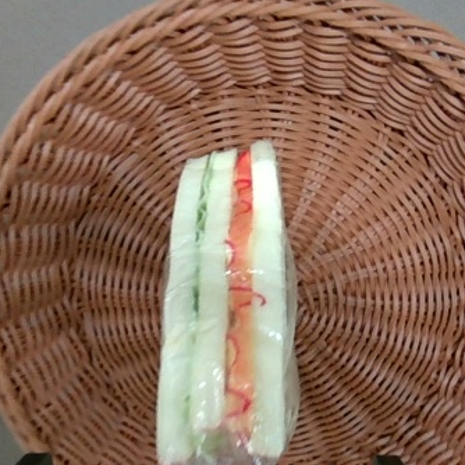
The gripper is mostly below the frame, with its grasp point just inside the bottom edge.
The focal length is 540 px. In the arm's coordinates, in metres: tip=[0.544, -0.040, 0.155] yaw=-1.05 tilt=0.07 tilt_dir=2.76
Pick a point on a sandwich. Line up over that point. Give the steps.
Sandwich: pixel (226, 322)
Going straight down, the gripper lands at: (228, 414)
Error right in the picture ~ -0.002 m
Error up in the picture ~ 0.028 m
Picture right, in the arm's axes = (cos(yaw), sin(yaw)) = (cos(-1.05), sin(-1.05)) = (0.498, -0.867)
Picture up, in the arm's axes = (-sin(yaw), cos(yaw)) = (0.867, 0.498)
Move = error right * picture right + error up * picture up = -0.002 * (0.498, -0.867) + 0.028 * (0.867, 0.498) = (0.023, 0.016) m
Goal = tip + move = (0.544, -0.040) + (0.023, 0.016) = (0.567, -0.024) m
Length of the move = sqrt(0.023**2 + 0.016**2) = 0.028 m
Lined up before the move (within 0.02 m)? 0.028 >= 0.02, so no
